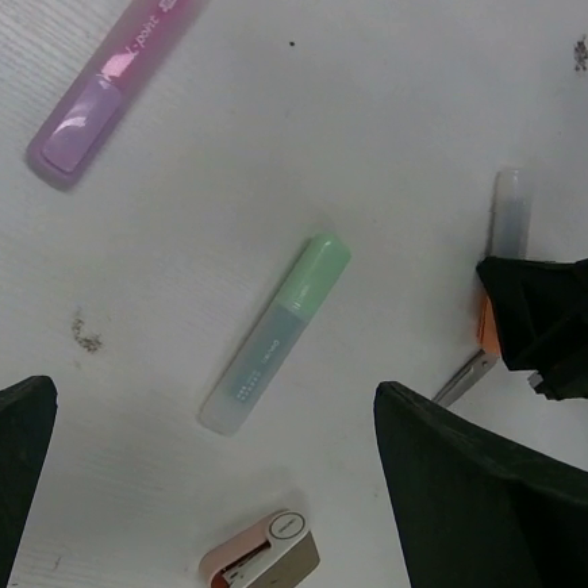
Q: Measure the sideways offset of the stapler at (261, 564) from the jaws. It may not be in the frame, in which case answer None.
A: Right 2.2 cm.
Q: Would lining up on the pale-green marker at (277, 334) mean heading right? Reply YES or NO. It may not be in the frame, in which case answer None.
A: YES.
Q: pink marker visible? Reply YES or NO.
A: YES.
